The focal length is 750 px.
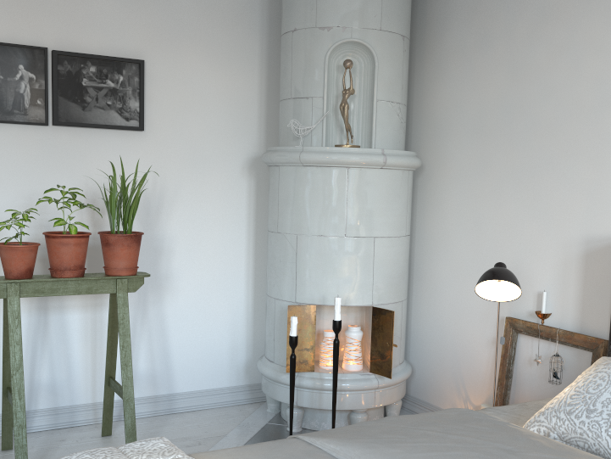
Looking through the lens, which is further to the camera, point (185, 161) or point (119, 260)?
point (185, 161)

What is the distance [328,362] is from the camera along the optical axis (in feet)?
11.5

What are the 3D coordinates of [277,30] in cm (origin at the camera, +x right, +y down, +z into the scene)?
(-14, -103, 398)

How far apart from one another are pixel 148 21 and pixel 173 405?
1.89 m

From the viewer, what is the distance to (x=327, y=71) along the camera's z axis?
341 centimetres

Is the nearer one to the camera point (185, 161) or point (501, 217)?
point (501, 217)

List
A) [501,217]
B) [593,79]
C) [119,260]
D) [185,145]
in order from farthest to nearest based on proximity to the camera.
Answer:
[185,145] > [501,217] > [119,260] > [593,79]

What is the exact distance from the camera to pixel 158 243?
3.75m

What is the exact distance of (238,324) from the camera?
13.1 feet

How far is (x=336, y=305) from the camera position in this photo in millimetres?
3157

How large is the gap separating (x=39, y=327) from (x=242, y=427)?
106cm

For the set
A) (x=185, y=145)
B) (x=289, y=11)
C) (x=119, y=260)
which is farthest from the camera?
(x=185, y=145)

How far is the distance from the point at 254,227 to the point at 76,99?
3.57ft

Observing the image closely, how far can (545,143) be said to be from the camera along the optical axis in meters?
3.11

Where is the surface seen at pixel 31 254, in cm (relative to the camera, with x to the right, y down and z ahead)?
(-107, 10, 297)

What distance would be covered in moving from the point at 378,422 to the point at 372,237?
1.51 m

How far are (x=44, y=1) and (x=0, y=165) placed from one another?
2.47 feet

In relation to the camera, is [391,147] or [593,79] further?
[391,147]

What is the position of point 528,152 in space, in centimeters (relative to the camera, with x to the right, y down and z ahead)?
(95, -33, 319)

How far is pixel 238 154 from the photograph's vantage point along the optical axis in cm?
392

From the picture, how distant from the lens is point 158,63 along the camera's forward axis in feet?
12.1

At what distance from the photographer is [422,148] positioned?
3.83 metres

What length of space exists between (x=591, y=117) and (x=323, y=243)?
1244 millimetres
